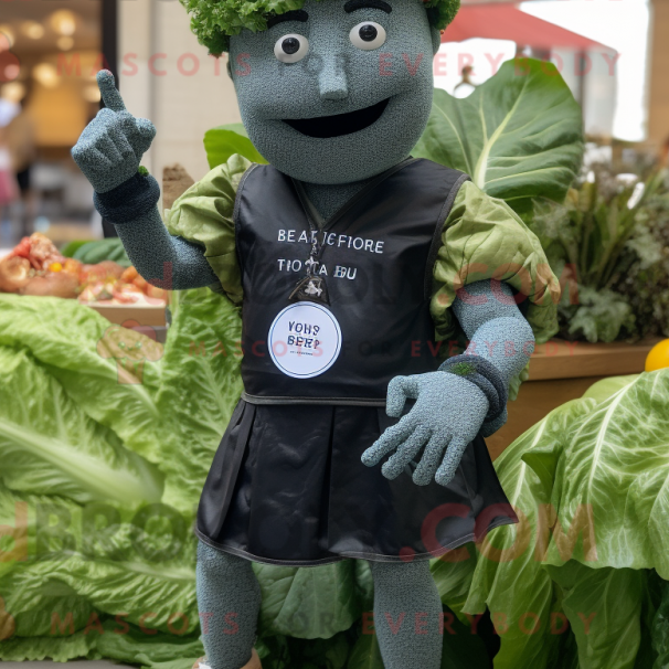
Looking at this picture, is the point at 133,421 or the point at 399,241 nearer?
the point at 399,241

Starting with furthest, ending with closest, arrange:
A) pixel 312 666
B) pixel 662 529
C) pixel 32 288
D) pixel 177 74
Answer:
pixel 177 74 → pixel 32 288 → pixel 312 666 → pixel 662 529

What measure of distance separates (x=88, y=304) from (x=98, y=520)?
77cm

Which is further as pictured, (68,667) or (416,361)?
(68,667)

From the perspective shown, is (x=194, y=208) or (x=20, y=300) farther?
(x=20, y=300)

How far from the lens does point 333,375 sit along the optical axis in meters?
1.83

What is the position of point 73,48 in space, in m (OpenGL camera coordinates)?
(-4.37, 4.80, -18.08)

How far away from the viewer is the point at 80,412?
252 cm

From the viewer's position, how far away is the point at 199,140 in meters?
6.75

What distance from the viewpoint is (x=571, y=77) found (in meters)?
6.21

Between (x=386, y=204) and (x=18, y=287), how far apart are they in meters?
1.58

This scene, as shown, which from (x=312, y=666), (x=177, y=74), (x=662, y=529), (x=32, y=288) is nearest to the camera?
(x=662, y=529)

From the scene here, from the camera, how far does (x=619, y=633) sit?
193 centimetres

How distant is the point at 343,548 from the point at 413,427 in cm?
33

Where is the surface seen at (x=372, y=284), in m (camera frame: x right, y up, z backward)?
(0.06, 0.08, -1.82)

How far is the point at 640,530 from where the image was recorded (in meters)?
1.83

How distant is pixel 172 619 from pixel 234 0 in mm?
1305

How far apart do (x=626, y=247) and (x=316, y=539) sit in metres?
1.19

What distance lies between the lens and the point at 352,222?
1.85 metres

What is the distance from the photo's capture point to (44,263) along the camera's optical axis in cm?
319

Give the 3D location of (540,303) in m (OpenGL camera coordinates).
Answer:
(0.35, 0.05, -1.87)

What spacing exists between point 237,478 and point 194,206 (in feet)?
1.61

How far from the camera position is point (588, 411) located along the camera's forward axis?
2042 mm
